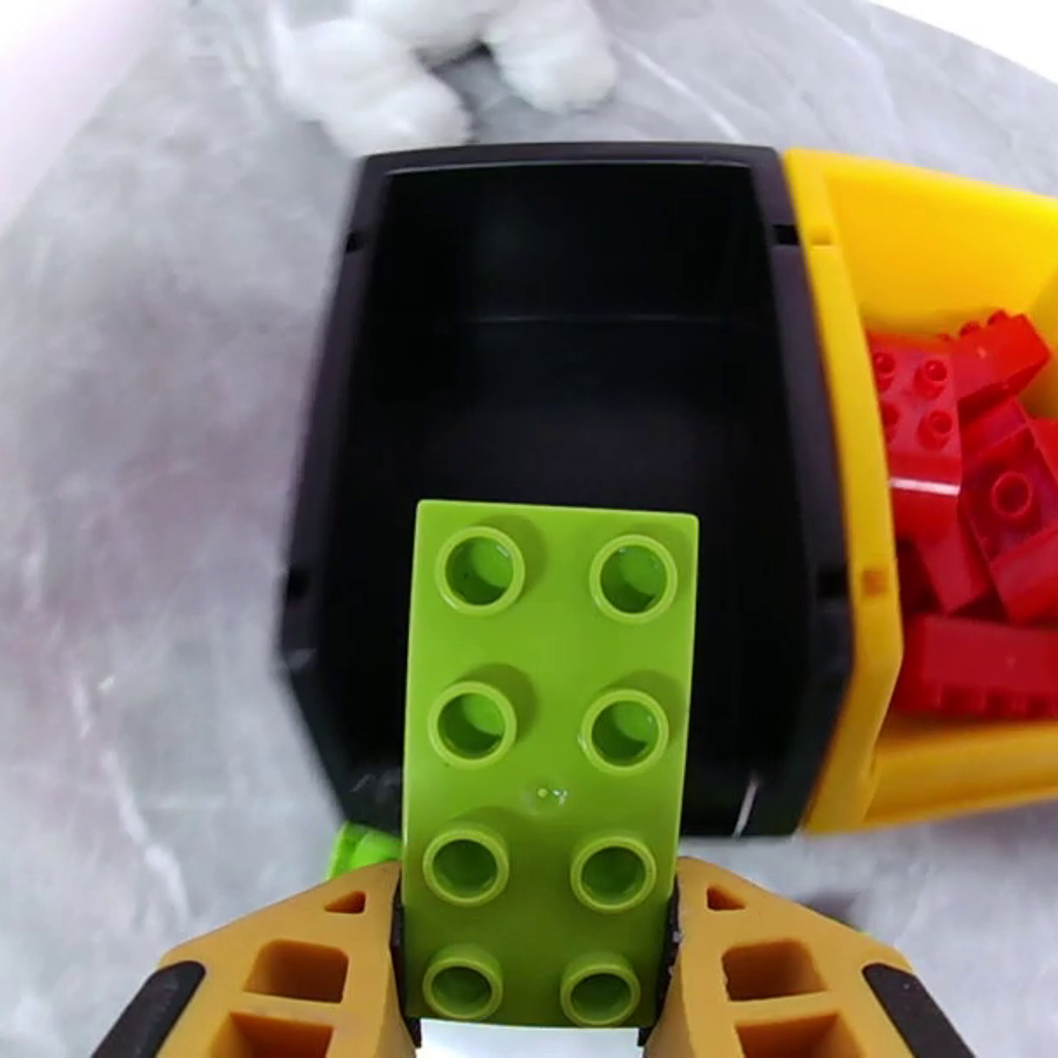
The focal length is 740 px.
Operator: In the real world, how wide is the lime-green plastic lego brick at <554, 615>?
[A] 5.6cm
[B] 3.0cm
[C] 0.9cm
[D] 1.7cm
Robot: B
Operator: Which has the larger depth value, the black rectangular plastic bin at <573, 324> or the lime-green plastic lego brick at <554, 615>?
[A] the lime-green plastic lego brick
[B] the black rectangular plastic bin
Robot: B
